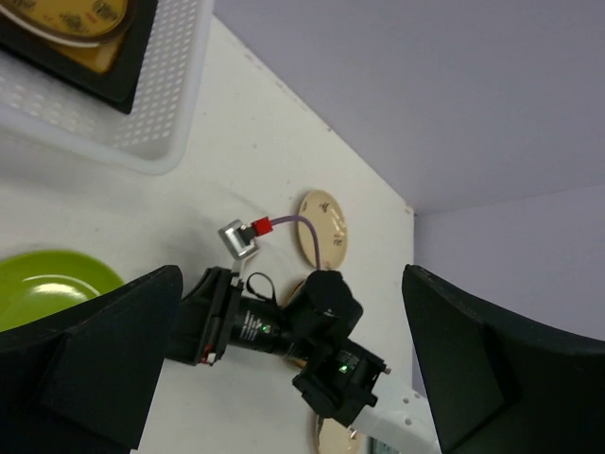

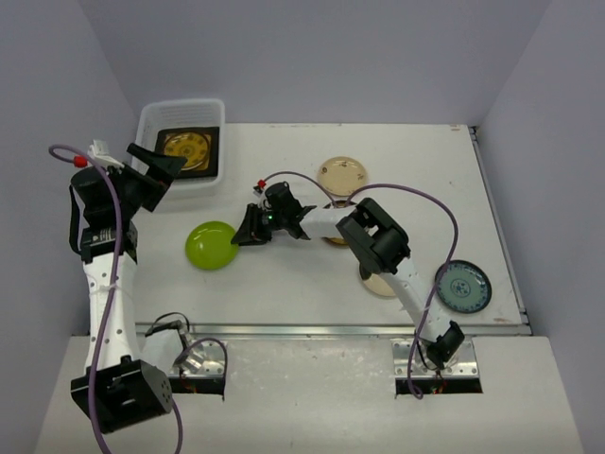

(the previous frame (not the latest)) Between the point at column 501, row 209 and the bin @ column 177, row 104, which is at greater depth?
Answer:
the point at column 501, row 209
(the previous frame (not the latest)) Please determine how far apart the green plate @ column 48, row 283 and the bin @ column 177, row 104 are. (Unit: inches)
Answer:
8.1 inches
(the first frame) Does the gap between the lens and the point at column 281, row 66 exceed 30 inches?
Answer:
no
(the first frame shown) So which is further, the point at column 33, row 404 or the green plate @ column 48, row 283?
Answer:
the green plate @ column 48, row 283
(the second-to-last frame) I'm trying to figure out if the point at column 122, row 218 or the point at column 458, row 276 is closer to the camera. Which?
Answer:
the point at column 122, row 218
